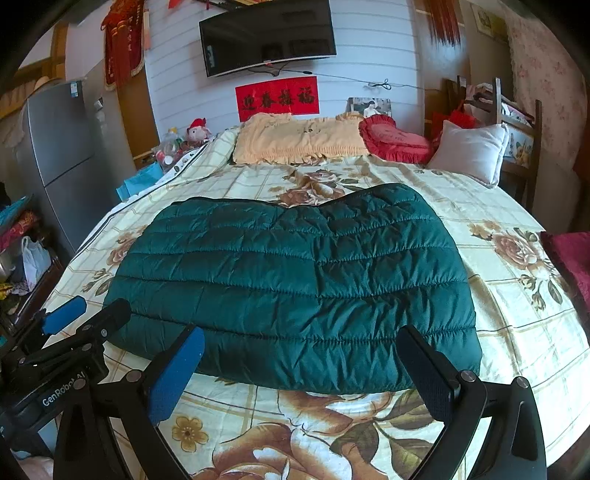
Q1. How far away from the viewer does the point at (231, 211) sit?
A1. 29.9 cm.

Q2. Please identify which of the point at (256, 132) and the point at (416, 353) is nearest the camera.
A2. The point at (416, 353).

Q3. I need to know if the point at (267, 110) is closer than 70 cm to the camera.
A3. No.

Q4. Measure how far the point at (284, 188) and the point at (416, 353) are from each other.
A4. 58.1 cm.

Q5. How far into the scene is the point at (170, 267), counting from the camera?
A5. 23.4 cm.

